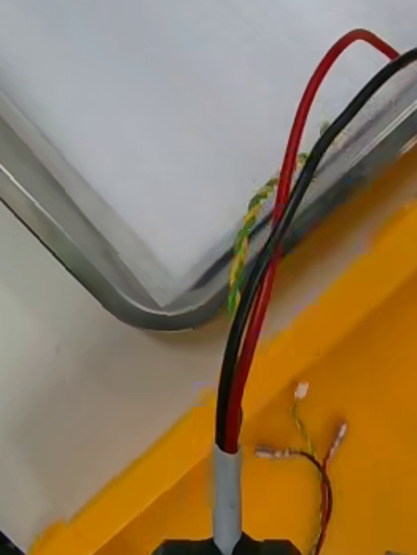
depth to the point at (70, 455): 34cm
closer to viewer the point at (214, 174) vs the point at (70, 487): the point at (214, 174)
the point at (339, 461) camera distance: 31cm
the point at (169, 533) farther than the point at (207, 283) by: 5cm
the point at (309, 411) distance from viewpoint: 31cm
